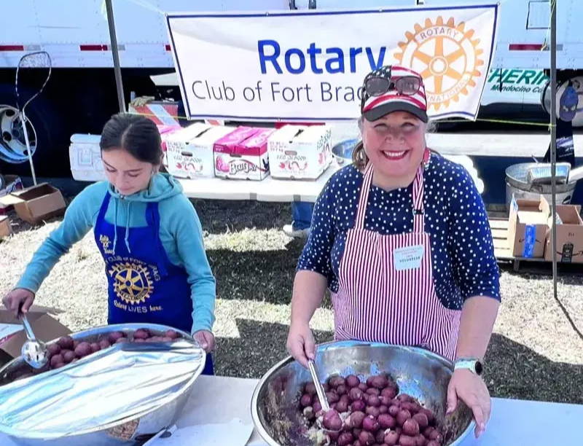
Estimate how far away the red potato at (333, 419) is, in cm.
144.0
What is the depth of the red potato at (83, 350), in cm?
170.8
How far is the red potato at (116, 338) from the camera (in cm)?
179.8
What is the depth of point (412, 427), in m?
1.385
